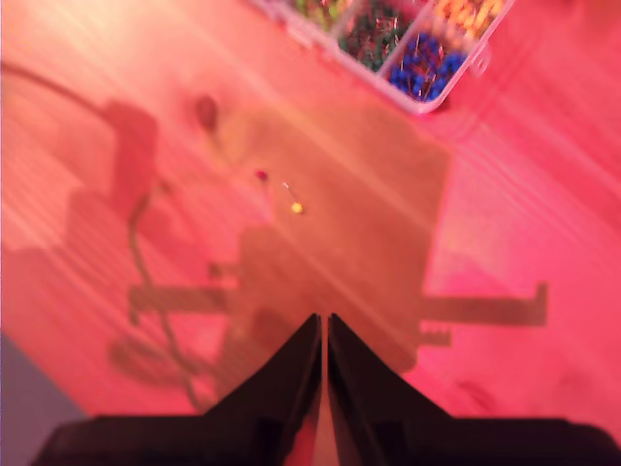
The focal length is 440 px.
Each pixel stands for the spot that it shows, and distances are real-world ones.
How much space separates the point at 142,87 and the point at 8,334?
5.51 inches

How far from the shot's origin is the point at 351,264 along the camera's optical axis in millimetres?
198

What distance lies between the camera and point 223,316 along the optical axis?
0.206 meters

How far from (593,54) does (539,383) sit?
0.458 ft

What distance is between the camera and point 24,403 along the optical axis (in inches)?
8.71

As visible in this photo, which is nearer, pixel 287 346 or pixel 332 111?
pixel 287 346

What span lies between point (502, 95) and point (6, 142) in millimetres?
233

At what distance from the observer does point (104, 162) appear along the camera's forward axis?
0.210m

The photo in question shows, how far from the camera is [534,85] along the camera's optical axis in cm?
18.4

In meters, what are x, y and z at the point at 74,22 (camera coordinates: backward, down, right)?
(-0.208, -0.101, -0.115)

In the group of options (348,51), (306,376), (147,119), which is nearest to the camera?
(306,376)

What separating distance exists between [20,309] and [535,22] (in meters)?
0.271

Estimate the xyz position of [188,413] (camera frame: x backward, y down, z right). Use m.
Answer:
(-0.211, 0.085, -0.061)

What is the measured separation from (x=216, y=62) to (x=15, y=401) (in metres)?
0.196

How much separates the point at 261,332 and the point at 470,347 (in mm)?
94

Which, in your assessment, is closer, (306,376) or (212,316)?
(306,376)

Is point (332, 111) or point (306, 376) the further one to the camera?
point (332, 111)

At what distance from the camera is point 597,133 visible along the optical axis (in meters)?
0.182

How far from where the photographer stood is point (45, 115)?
0.212 m

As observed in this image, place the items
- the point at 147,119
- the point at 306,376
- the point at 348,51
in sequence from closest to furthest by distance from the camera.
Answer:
the point at 306,376 < the point at 348,51 < the point at 147,119

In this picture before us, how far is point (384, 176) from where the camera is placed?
7.63 inches

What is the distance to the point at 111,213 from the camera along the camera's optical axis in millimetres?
211

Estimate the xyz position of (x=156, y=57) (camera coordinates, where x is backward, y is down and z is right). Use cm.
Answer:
(-20.4, -8.2, -7.4)
